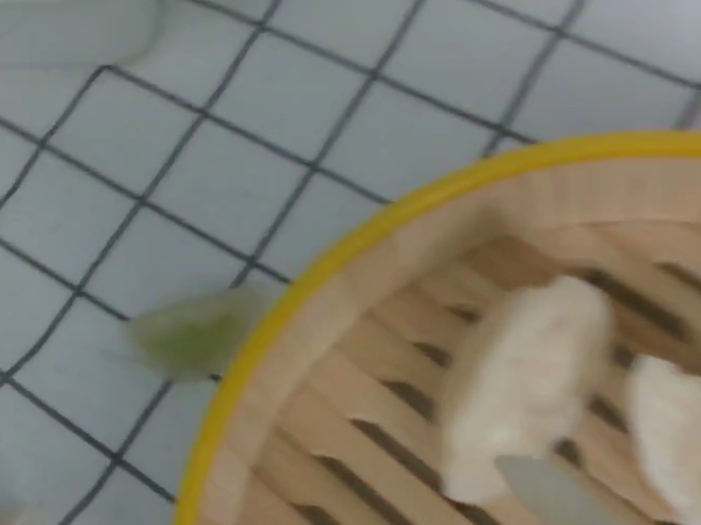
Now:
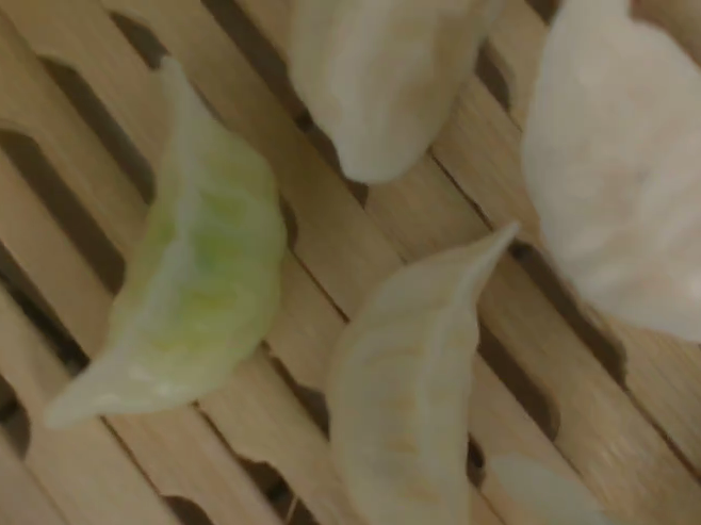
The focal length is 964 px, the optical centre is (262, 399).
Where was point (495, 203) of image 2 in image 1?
[641, 502]
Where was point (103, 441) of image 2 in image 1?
out of view
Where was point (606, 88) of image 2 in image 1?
[686, 426]
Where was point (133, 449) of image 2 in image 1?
out of view
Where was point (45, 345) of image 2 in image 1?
out of view
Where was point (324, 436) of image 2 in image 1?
out of view
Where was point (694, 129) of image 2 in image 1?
out of view
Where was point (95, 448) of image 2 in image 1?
out of view
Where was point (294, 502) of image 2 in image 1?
out of view
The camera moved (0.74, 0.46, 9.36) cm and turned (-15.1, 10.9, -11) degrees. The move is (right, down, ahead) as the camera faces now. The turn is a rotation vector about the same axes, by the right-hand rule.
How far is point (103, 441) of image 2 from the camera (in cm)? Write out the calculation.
Same point in image 1: out of view, so can't triangulate
Depth by eye ≈ 16.0 cm
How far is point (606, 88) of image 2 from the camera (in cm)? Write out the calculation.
Same point in image 1: (686, 426)
Lens distortion: small
With the camera's turn undone = (686, 426) rotated by (15.1, -10.9, 11) degrees = (499, 236)
Disparity in y = 236 − 88 = 148 px
Pixels from centre = 236 − 399 = -163 px
Depth = (focal length × move down − pixels from centre × move ahead) / disparity = (964 × 0.46 − (-163) × 9.36) / 148 = (443.44 − (-1525.68)) / 148 = 1969.12 / 148 = 13.3 cm
